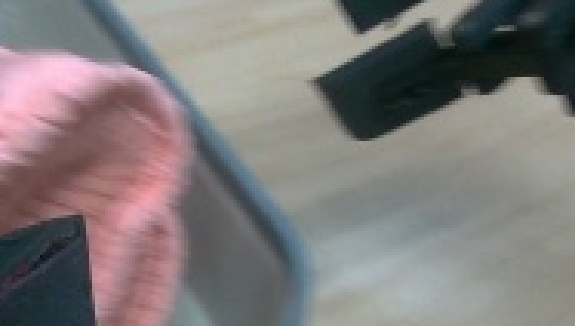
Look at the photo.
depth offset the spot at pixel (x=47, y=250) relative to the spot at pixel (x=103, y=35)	-20 cm
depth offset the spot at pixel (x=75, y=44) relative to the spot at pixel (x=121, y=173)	14 cm
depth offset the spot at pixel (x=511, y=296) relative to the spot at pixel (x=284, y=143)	-6 cm
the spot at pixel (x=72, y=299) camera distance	9 cm
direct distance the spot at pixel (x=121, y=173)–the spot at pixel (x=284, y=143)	20 cm
